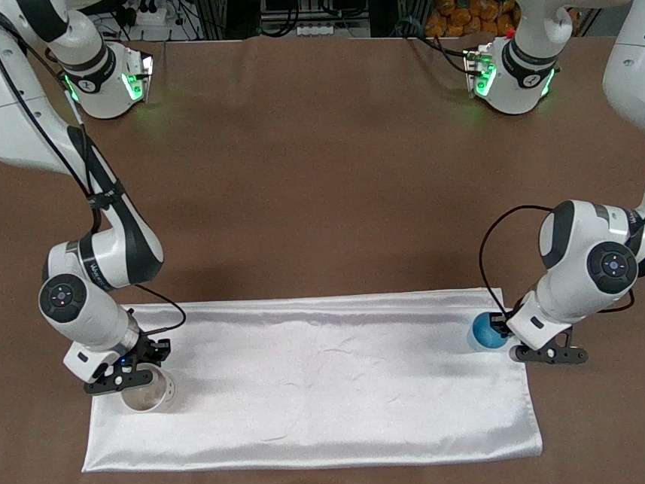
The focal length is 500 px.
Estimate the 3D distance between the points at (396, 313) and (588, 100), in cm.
77.5
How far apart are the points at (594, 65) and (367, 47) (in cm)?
60.0
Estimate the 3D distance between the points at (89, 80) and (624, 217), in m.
1.120
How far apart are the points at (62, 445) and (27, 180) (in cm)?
64.3
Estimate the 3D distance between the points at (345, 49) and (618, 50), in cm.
80.3
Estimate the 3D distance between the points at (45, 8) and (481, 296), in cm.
93.6
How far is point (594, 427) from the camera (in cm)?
99.6
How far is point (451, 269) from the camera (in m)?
1.118
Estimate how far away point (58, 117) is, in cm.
69.5
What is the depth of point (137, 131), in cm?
126.3
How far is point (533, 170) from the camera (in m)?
1.202
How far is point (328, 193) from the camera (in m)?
1.194
